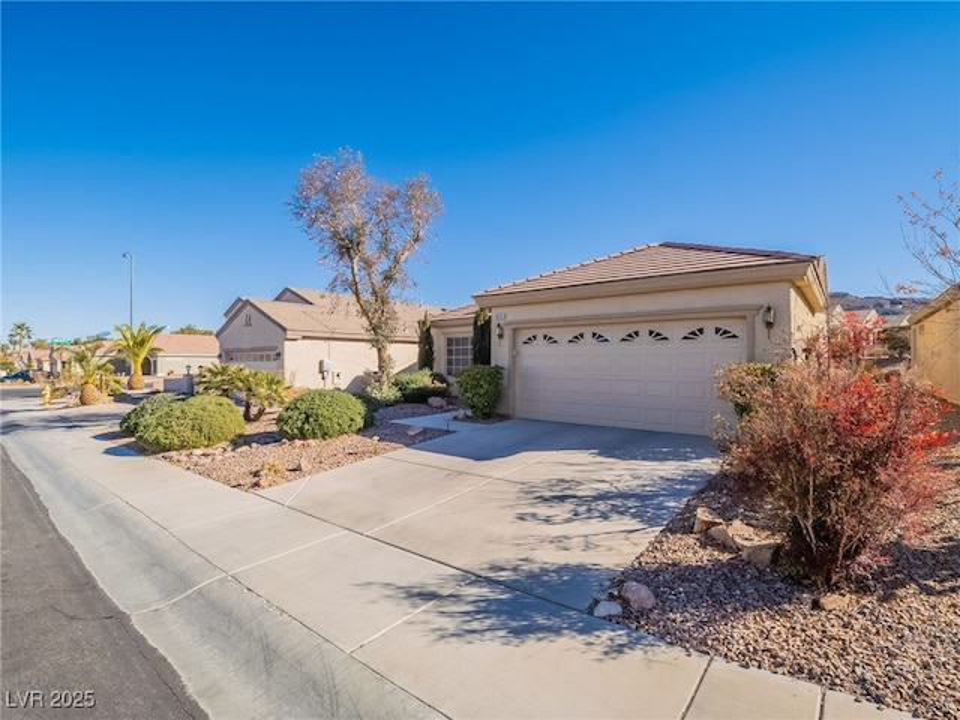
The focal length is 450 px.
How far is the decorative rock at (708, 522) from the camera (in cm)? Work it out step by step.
Endpoints: (693, 521), (724, 521)
Real size ~ 30.8 cm
Size in the image = 724 - 693 = 31 px
Distance = focal length * real size / size in the image = 450 * 30.8 / 31 = 447.1 cm
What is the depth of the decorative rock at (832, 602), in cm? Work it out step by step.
Endpoints: (813, 604), (850, 599)
Real size ~ 26.6 cm
Size in the image = sqrt((850 - 813)**2 + (604 - 599)**2) = 37 px
Distance = focal length * real size / size in the image = 450 * 26.6 / 37 = 323.5 cm
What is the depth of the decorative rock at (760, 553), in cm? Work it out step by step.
Endpoints: (740, 552), (776, 552)
Real size ~ 30.8 cm
Size in the image = 776 - 740 = 36 px
Distance = focal length * real size / size in the image = 450 * 30.8 / 36 = 385.0 cm
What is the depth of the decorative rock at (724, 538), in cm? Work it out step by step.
Endpoints: (719, 525), (732, 551)
Real size ~ 28.0 cm
Size in the image = sqrt((732 - 719)**2 + (551 - 525)**2) = 29 px
Distance = focal length * real size / size in the image = 450 * 28.0 / 29 = 434.5 cm
